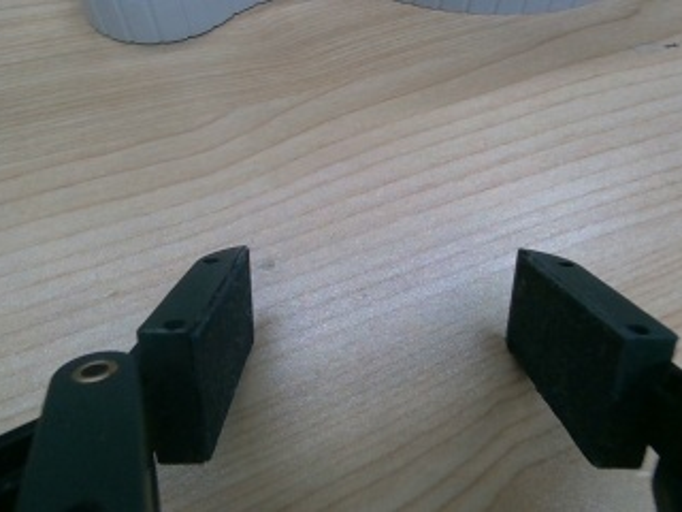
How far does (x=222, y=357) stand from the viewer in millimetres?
75

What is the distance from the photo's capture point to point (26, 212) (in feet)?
0.405

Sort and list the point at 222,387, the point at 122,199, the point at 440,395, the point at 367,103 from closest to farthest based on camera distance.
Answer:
the point at 222,387 < the point at 440,395 < the point at 122,199 < the point at 367,103

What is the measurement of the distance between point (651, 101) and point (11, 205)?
7.64 inches

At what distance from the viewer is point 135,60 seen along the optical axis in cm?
15.6

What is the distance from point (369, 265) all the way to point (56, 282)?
0.254ft

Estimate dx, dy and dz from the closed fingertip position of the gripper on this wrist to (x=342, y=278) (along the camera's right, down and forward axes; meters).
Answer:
(-0.008, -0.002, 0.001)

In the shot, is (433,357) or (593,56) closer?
(433,357)

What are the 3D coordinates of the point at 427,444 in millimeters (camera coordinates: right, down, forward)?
(18, 39, 95)

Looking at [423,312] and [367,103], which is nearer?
[423,312]

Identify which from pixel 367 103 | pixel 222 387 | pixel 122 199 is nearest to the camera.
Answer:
pixel 222 387

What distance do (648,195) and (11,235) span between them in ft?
0.567

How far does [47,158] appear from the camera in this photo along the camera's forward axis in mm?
133

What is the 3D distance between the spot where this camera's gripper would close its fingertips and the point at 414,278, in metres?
0.010

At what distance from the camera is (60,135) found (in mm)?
138

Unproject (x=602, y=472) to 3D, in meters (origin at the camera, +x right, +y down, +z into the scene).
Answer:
(0.053, 0.044, 0.093)

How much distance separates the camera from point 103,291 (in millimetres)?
112

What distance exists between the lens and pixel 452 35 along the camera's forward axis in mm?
164

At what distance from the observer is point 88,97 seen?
0.479 feet

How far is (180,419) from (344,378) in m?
0.043

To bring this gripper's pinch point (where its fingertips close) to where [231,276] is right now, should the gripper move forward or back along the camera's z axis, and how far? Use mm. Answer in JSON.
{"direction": "back", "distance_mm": 33}

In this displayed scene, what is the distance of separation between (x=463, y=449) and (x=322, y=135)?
93 mm

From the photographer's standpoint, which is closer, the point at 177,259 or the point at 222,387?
the point at 222,387

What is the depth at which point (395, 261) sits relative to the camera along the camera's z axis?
117 mm

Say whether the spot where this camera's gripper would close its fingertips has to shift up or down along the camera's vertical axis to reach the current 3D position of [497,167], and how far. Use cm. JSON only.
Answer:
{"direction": "up", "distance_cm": 3.3}

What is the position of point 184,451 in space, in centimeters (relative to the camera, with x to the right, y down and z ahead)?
(-2.3, 2.9, 6.9)

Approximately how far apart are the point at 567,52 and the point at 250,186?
0.393 ft
